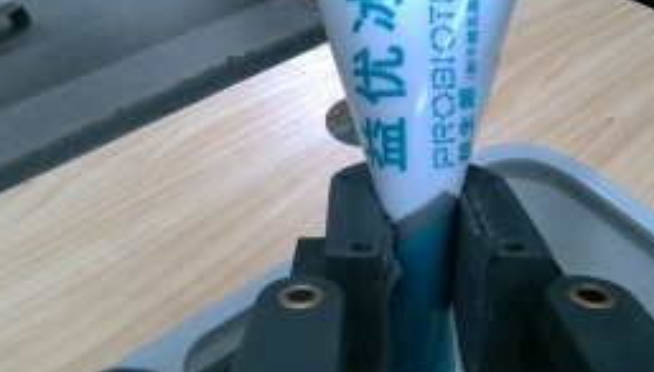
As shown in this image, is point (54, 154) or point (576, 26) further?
point (54, 154)

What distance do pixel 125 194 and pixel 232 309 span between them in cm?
20.9

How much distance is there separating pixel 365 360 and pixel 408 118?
37mm

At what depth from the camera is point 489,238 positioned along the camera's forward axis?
3.10 inches

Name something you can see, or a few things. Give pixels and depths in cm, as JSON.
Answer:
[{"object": "tube", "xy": [416, 64], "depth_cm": 8.3}, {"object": "grey tray", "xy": [629, 243], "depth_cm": 13.8}]

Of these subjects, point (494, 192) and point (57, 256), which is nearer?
point (494, 192)

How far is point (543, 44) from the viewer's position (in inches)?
15.13

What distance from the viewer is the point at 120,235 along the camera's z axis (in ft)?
0.941

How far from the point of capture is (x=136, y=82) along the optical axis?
1.380 metres

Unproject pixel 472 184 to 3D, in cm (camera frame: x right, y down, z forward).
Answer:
(2.5, 0.0, 9.4)

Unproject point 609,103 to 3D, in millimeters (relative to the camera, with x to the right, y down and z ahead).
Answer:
(178, -52, 336)

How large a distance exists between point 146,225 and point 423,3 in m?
0.241

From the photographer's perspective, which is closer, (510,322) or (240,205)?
(510,322)

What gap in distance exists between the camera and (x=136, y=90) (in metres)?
1.358

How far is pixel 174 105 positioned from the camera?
1326 millimetres

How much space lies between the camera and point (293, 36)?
149.5 cm

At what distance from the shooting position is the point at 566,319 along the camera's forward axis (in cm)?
6.6

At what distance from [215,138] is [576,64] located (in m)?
0.245
